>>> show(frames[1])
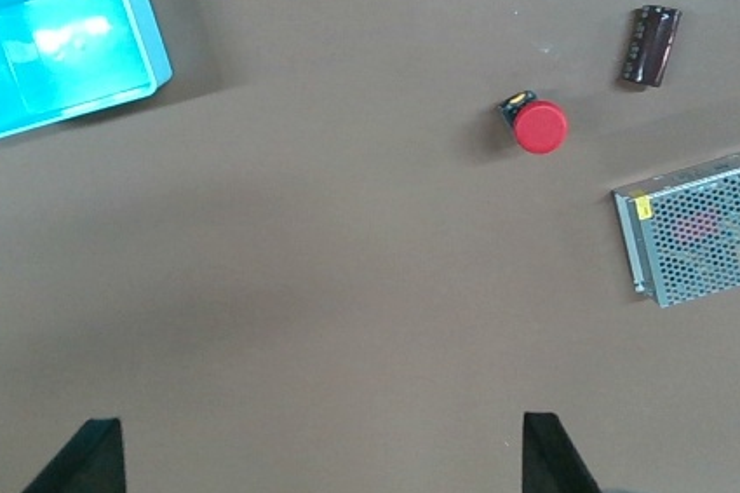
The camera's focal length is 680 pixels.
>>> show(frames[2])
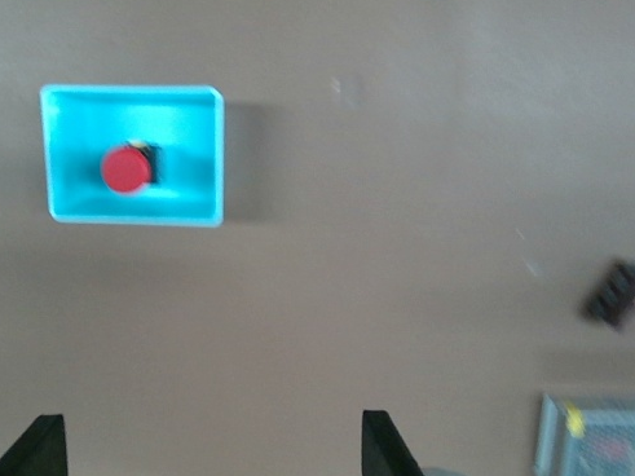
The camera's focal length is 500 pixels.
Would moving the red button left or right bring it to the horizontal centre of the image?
right

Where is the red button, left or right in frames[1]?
right

